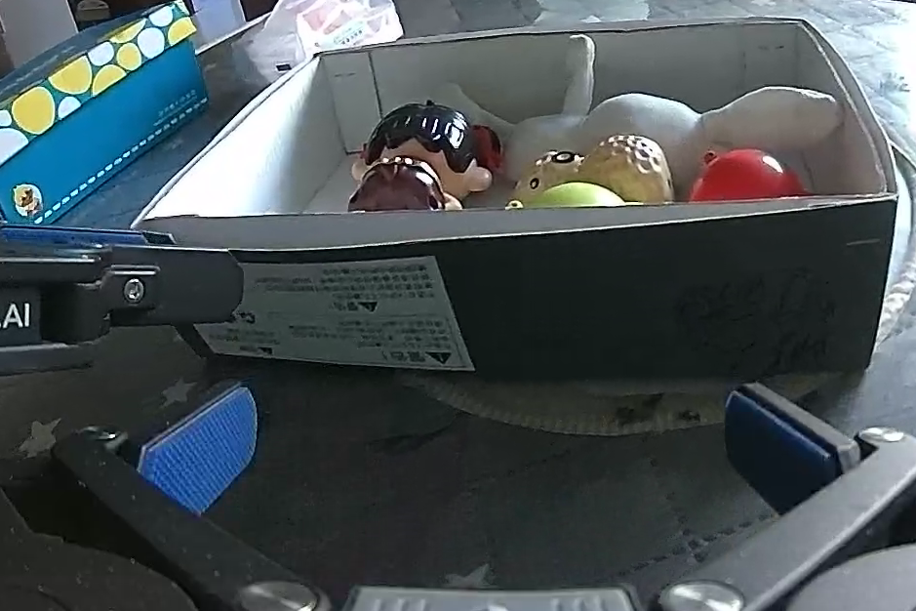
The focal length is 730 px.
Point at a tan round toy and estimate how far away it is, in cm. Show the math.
Position in the image: (627, 165)
Edges: (580, 169), (669, 169)
Size in the image = 669 - 580 = 89 px
Actual size: about 3.6 cm
Depth = focal length * actual size / size in the image = 730 * 3.6 / 89 = 29.5 cm
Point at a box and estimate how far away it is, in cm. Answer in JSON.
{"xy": [682, 288], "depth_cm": 22.0}
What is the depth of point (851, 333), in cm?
22.1
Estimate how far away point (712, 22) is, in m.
0.360
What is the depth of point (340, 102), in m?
0.428
